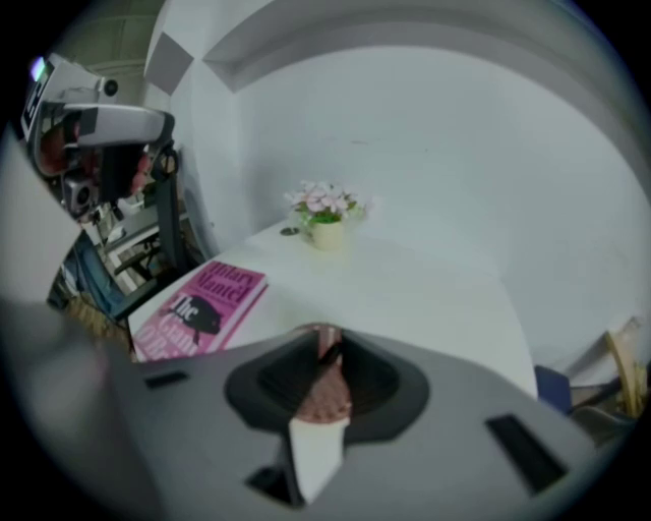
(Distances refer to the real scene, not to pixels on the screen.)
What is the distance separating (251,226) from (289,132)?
513mm

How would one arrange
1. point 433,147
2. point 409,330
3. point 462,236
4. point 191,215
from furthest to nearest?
point 191,215 → point 462,236 → point 433,147 → point 409,330

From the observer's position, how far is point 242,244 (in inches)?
17.78

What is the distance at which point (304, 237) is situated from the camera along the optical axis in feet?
1.598

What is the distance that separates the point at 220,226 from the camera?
2.087ft

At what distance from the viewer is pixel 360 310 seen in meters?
0.271

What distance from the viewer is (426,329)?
233 millimetres

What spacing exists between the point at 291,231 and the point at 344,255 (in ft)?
0.727

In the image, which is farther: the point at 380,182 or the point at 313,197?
the point at 380,182

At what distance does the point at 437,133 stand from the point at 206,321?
61.3 centimetres

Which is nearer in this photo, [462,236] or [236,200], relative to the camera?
[462,236]

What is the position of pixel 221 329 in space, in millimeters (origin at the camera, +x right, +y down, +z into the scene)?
(-161, 109, 191)

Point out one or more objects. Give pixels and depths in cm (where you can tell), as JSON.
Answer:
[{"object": "book", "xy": [198, 300], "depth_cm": 22.6}, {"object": "holder", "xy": [323, 396]}, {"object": "dark pen", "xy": [331, 352]}]

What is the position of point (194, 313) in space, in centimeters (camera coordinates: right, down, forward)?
(-22.6, 9.6, 20.3)

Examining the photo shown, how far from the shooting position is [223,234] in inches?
26.06

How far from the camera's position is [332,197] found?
32.2cm

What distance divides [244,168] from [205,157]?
0.178 m

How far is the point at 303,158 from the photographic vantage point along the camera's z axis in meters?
0.459
